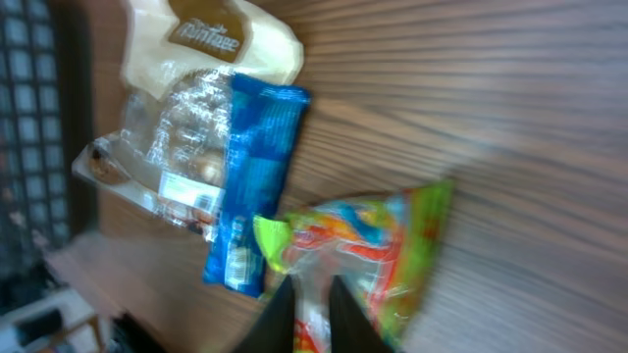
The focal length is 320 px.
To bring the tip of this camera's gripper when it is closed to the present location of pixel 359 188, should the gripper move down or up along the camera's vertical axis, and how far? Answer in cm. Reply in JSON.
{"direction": "up", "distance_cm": 2.5}

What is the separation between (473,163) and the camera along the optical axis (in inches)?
7.24

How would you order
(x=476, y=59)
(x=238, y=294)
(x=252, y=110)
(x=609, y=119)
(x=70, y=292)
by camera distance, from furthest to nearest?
(x=70, y=292) > (x=238, y=294) > (x=252, y=110) > (x=476, y=59) > (x=609, y=119)

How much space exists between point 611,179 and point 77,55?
0.533 m

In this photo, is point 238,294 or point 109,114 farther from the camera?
point 109,114

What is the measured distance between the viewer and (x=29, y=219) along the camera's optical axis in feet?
1.292

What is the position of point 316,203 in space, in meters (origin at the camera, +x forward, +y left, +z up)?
(0.251, -0.004, -0.022)

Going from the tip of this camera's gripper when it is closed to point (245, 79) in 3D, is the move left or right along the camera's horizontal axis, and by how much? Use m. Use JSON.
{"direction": "left", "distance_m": 0.048}

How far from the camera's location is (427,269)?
0.628 ft

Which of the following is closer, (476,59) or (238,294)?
(476,59)

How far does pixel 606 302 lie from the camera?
0.161 m

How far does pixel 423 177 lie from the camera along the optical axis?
20.1cm

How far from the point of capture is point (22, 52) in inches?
13.59

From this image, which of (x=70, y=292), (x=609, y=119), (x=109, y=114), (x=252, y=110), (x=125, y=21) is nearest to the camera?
(x=609, y=119)

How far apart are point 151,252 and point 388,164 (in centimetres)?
34.2

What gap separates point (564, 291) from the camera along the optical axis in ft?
0.557

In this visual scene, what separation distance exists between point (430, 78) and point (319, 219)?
109 millimetres

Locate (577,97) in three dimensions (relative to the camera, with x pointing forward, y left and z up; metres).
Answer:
(0.154, -0.130, 0.038)

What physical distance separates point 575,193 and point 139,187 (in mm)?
317

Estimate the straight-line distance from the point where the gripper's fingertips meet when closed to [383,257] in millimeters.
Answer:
102

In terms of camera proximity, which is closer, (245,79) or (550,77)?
(550,77)

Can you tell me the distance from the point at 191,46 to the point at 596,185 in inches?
10.65

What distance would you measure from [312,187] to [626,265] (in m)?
0.184

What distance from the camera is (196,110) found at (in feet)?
0.816

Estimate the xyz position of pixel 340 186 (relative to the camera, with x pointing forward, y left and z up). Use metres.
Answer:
(0.236, -0.021, -0.009)

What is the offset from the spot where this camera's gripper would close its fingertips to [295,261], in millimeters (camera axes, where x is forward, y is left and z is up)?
(108, 9, -20)

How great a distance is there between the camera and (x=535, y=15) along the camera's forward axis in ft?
0.516
